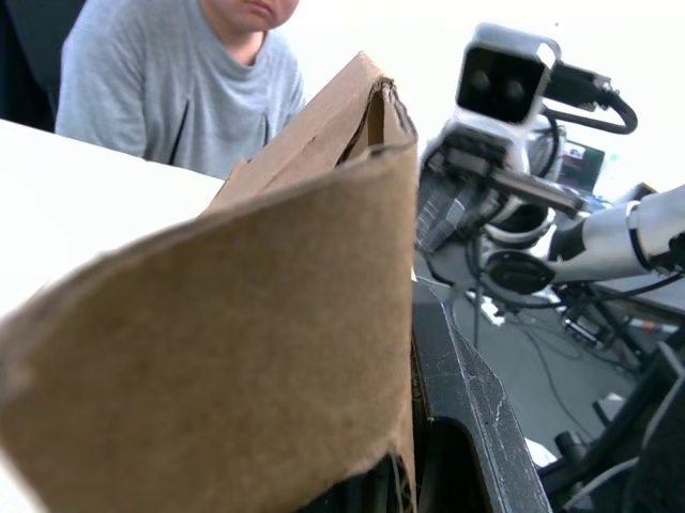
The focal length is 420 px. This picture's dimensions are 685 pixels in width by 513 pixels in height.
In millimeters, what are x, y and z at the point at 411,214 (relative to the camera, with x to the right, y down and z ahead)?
(10, -6, 63)

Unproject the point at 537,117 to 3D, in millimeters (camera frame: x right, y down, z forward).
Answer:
(102, -72, 217)

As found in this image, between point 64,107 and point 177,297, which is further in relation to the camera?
point 64,107

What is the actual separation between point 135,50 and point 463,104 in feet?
2.280

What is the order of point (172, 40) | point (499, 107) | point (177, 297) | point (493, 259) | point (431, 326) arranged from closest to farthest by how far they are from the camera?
1. point (177, 297)
2. point (431, 326)
3. point (499, 107)
4. point (493, 259)
5. point (172, 40)

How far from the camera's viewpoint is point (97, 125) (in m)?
0.738

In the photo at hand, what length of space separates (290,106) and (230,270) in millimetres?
994

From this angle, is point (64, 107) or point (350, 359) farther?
point (64, 107)

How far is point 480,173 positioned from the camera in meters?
0.222

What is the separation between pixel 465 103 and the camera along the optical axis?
0.228 meters

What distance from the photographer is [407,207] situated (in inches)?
2.42

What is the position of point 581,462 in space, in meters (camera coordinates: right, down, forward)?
(0.313, 0.271, 0.543)

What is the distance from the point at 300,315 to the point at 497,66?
202 millimetres

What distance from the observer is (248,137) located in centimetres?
91.9

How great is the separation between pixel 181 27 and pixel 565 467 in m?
0.916

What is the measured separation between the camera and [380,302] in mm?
61

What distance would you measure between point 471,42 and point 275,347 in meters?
0.208

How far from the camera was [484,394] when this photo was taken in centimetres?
6.5

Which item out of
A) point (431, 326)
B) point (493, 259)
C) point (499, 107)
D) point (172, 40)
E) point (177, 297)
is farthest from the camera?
point (172, 40)

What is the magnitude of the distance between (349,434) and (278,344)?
18 millimetres

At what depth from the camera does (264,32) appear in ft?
2.735

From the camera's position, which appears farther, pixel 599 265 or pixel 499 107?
pixel 599 265

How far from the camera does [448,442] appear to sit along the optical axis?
2.40 inches
